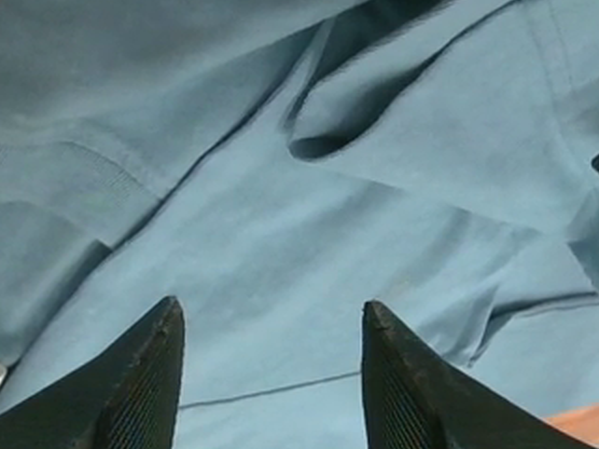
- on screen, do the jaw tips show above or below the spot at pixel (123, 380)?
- Above
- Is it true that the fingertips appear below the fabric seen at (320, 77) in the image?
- Yes
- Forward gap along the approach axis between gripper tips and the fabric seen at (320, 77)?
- Approximately 79 mm
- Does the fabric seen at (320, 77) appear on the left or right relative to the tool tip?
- Right
